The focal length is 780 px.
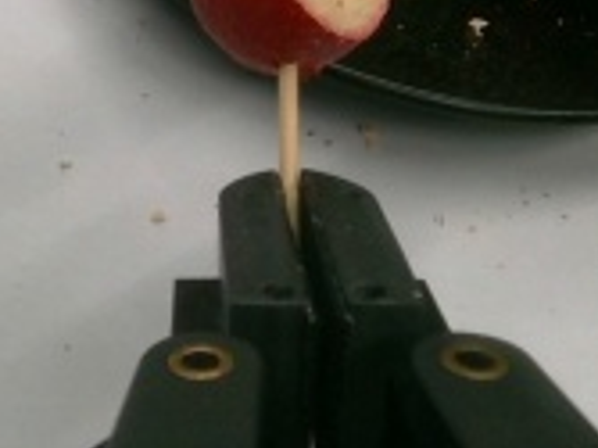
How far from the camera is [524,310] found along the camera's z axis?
171 mm

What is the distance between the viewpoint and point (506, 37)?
20.3 cm

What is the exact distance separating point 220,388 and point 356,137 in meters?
0.128

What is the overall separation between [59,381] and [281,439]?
7.3 centimetres

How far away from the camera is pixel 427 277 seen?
0.556 feet

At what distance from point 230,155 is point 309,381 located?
0.102 m

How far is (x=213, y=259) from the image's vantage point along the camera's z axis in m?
0.160

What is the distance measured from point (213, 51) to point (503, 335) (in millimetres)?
96

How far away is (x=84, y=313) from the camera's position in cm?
14.7

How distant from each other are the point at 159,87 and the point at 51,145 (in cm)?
3.1

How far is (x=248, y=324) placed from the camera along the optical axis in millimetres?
78

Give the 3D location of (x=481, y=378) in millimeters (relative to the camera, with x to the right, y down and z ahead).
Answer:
(15, 13, 69)

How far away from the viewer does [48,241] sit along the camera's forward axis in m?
0.154

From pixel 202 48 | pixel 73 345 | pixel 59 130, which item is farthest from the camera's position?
pixel 202 48

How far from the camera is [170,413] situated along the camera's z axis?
64 mm

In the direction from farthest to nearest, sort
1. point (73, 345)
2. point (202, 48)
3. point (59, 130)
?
1. point (202, 48)
2. point (59, 130)
3. point (73, 345)

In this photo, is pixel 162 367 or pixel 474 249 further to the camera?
pixel 474 249

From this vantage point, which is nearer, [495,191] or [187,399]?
[187,399]

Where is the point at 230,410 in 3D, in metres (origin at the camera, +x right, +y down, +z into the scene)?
(-0.006, 0.015, 0.065)

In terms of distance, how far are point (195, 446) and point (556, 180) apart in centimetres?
15.4

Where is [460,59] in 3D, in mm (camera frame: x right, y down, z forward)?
(38, -39, 190)

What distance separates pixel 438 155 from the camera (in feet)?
0.628

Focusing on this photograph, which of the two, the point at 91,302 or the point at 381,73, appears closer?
the point at 91,302
